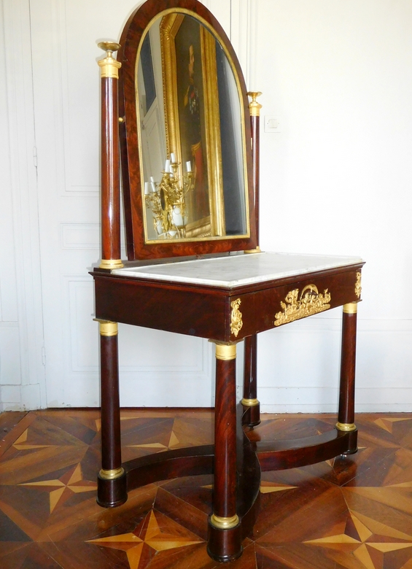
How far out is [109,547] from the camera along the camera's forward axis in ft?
5.23

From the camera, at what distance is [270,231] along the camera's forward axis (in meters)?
2.64

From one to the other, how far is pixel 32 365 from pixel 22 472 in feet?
2.42

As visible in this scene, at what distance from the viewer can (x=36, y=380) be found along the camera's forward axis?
8.86ft

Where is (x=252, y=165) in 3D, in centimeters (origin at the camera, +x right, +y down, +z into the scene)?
(21, -53, 222)

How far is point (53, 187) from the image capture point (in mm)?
2566

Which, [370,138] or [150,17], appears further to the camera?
[370,138]

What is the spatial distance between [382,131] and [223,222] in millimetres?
1115

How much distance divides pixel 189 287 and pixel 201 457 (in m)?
0.81

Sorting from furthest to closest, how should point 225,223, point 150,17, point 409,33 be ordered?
point 409,33, point 225,223, point 150,17

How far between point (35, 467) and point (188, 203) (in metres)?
1.27

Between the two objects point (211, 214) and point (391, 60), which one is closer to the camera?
point (211, 214)

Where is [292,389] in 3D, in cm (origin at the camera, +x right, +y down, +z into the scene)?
(47, 57, 274)

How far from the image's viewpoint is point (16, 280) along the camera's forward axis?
8.62 ft

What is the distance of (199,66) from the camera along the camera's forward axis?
6.42 ft

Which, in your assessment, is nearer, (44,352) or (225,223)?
(225,223)

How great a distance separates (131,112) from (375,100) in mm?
1465

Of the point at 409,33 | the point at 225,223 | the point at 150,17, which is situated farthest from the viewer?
the point at 409,33

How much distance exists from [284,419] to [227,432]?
47.8 inches

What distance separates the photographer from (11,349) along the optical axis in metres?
2.67

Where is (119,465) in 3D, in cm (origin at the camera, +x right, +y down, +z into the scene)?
(-31, 66, 182)

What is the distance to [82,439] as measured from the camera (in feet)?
7.74

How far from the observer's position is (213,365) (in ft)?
8.87
